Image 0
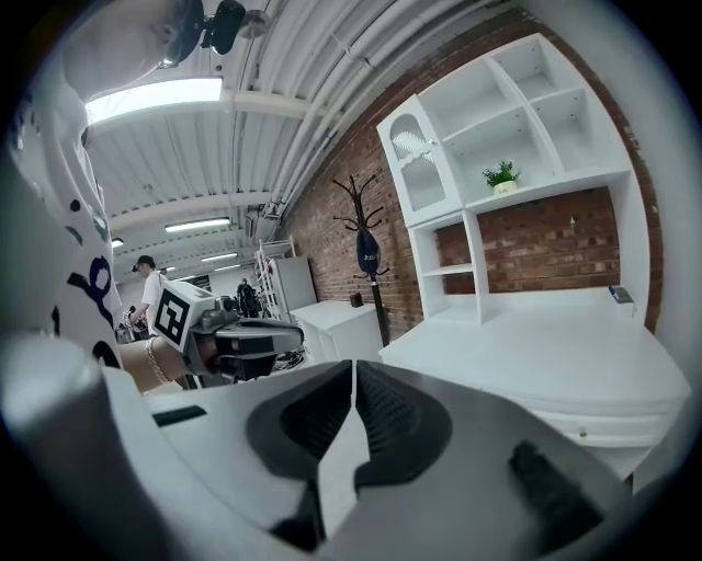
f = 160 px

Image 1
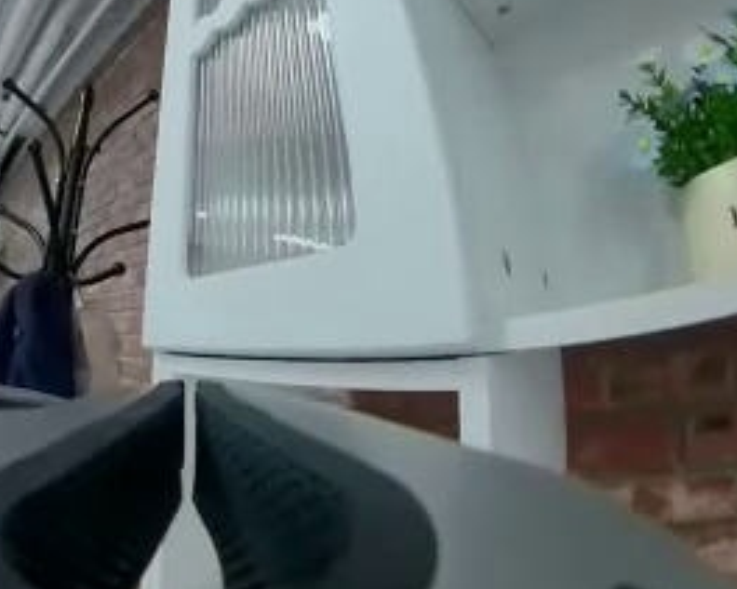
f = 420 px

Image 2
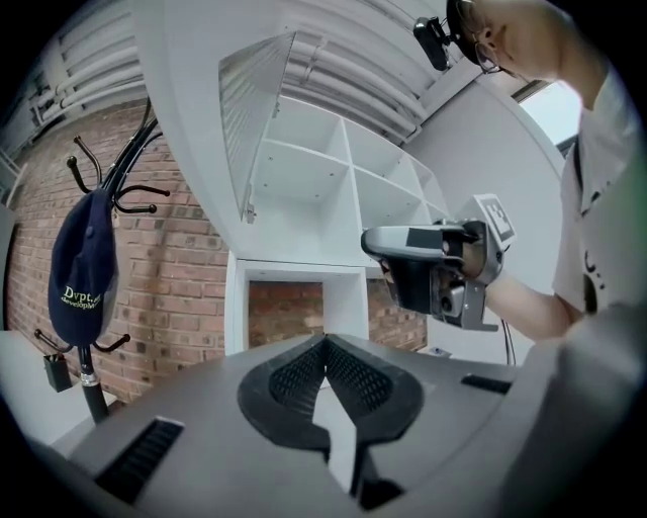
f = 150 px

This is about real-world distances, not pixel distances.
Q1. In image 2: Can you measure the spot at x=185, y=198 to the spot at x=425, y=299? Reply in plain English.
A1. I'd say 2.7 feet.

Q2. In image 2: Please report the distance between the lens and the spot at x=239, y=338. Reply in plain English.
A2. About 0.7 feet.

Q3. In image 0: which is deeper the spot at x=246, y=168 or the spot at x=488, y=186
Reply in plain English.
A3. The spot at x=246, y=168 is deeper.

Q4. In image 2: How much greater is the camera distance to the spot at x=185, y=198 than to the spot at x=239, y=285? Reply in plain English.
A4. The gap is 0.8 feet.

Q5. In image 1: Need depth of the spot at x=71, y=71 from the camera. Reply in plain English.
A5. Around 4.8 feet.

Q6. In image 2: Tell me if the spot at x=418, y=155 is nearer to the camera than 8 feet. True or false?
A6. true

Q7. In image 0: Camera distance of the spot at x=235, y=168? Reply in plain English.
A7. Depth: 6.0 feet.

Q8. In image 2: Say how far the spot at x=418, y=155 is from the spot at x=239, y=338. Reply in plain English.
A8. They're about 6.2 feet apart.

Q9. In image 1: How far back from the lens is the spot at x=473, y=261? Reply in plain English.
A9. 0.7 feet.

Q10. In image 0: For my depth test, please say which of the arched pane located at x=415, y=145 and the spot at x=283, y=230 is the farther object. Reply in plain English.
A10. The spot at x=283, y=230.

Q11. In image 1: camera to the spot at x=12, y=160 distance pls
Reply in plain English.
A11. Close to 7.5 feet.

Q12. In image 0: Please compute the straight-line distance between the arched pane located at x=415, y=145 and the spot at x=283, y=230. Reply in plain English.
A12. approx 12.0 feet

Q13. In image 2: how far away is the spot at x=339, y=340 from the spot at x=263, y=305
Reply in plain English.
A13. 1.6 feet

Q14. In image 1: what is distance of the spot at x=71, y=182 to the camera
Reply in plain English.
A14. It's roughly 1.9 feet from the lens.

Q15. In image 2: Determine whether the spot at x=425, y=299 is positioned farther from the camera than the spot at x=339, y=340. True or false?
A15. true

